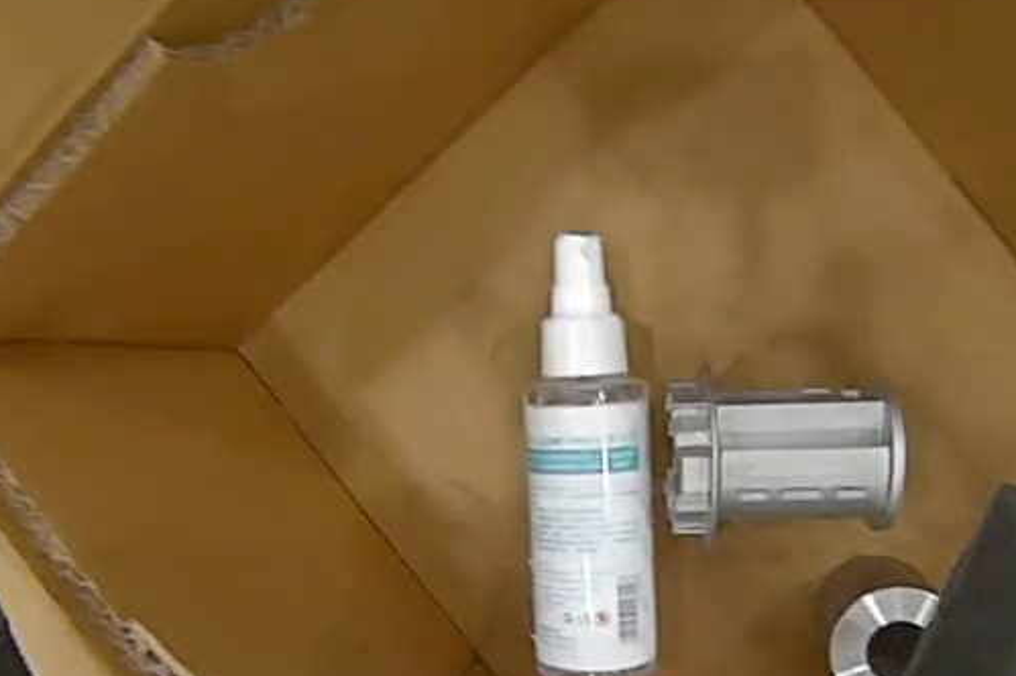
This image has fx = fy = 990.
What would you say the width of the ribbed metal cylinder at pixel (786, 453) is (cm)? 3.7
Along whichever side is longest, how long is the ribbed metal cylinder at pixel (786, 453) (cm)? 6.8
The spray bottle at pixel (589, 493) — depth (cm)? 29.8
